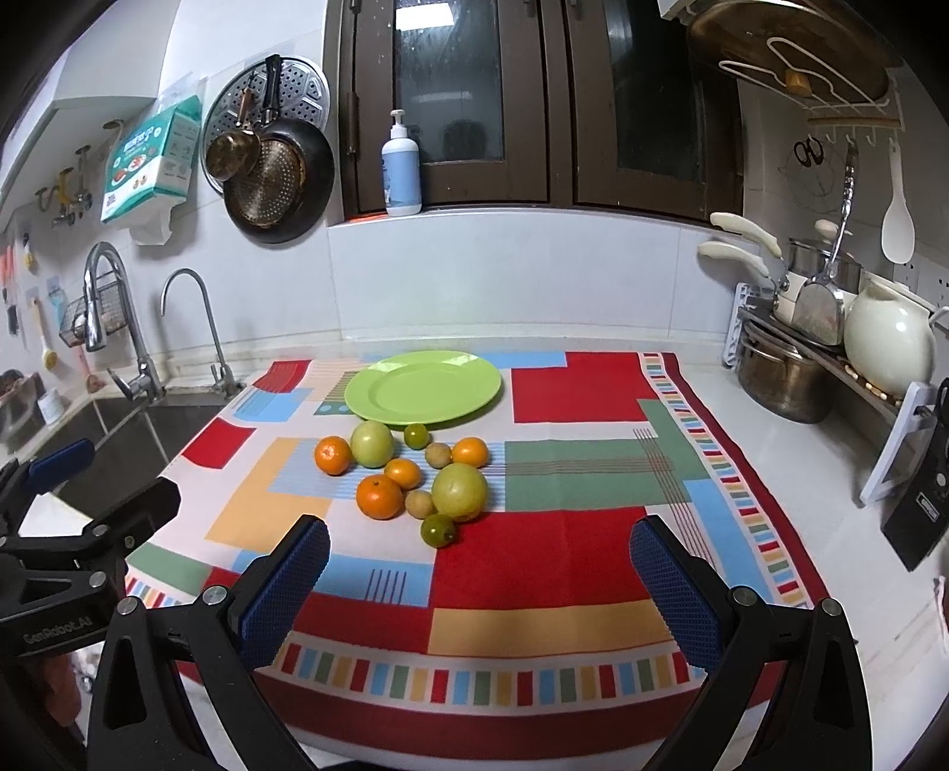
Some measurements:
Operator: The plate at pixel [422, 386] stays put; to reach it, must the brown fruit at pixel [420, 503] move farther from the camera or closer to it?
Robot: farther
Operator: where is the big green fruit at pixel [459, 491] relative to the orange at pixel [379, 497] in camera left/right, up/down, forward/back terms? I need it in metres.
Robot: right by 0.070, up by 0.009, back by 0.008
Operator: Does the big green fruit at pixel [459, 491] have a width below 0.032 meters?
Robot: no
Operator: Take the plate at pixel [422, 386] as the reference point: in the frame, is the brown fruit at pixel [420, 503] up or down from it?
Robot: down
